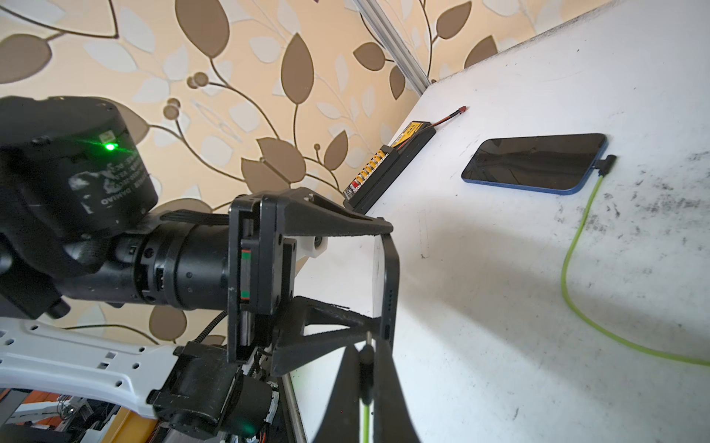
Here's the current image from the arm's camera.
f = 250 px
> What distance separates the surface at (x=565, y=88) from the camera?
Roughly 33.5 cm
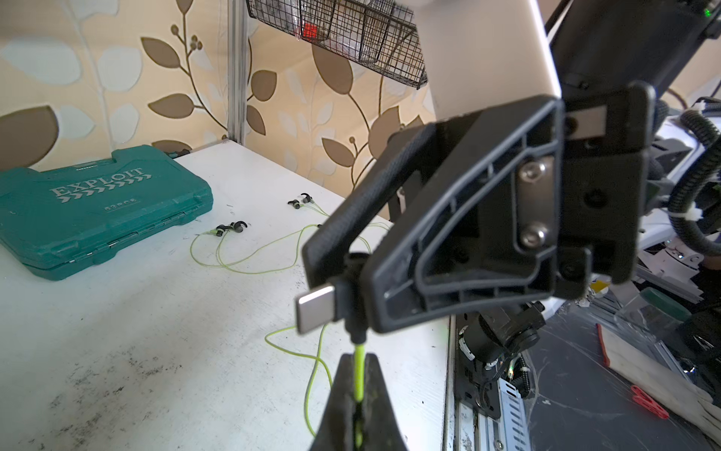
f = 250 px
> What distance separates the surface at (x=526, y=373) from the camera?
Roughly 44.6 cm
